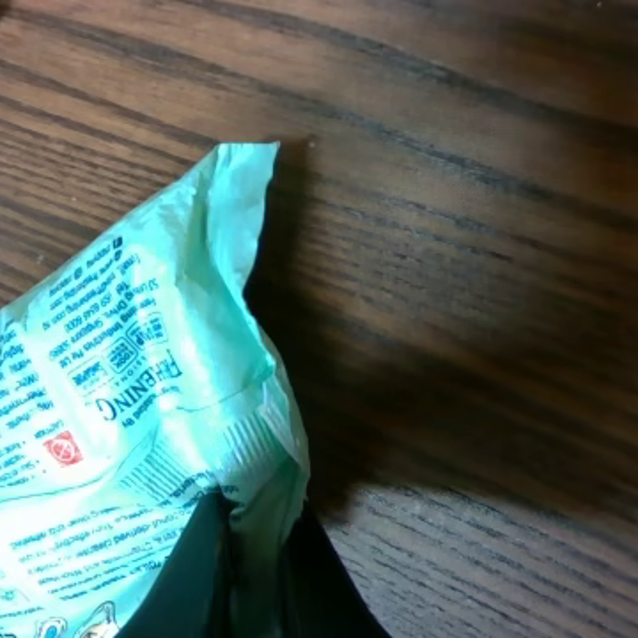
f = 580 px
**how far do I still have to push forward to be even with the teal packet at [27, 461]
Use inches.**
0.4in.

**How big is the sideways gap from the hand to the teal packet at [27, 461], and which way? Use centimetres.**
Left 4.2cm.

